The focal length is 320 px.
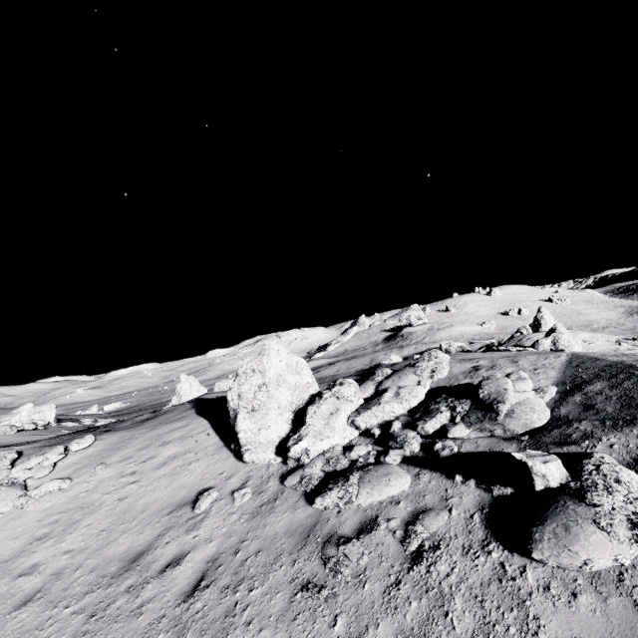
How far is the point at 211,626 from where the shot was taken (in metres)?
5.00

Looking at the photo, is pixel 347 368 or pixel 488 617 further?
pixel 347 368

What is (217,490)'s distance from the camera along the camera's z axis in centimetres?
859

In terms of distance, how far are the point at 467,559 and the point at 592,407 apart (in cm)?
450

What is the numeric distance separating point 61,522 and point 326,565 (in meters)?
8.65

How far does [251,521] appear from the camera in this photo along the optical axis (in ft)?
23.1

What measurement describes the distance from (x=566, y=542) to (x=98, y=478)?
43.1 feet

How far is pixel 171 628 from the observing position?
5.24 meters

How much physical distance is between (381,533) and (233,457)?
19.6 feet

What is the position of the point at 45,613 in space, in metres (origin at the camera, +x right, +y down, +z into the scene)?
(-5.42, 5.84, 6.32)

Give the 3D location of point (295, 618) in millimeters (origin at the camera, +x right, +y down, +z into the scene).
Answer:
(-339, 4339, 4621)

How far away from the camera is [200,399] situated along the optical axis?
21750mm

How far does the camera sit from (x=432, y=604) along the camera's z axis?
13.6ft

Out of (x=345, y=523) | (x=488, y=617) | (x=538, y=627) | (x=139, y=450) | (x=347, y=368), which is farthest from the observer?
(x=347, y=368)

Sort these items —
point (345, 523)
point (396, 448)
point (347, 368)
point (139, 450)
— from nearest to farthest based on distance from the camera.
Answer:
1. point (345, 523)
2. point (396, 448)
3. point (139, 450)
4. point (347, 368)

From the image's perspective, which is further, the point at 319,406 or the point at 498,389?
the point at 319,406

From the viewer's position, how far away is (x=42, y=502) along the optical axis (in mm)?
10281

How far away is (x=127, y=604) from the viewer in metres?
5.96

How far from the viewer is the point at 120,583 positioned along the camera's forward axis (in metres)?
6.50

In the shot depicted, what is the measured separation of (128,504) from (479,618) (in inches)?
369

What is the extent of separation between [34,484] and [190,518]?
342 inches

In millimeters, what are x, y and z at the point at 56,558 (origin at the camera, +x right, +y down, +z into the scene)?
(-6417, 5857, 7793)

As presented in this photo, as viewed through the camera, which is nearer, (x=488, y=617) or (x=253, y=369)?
(x=488, y=617)
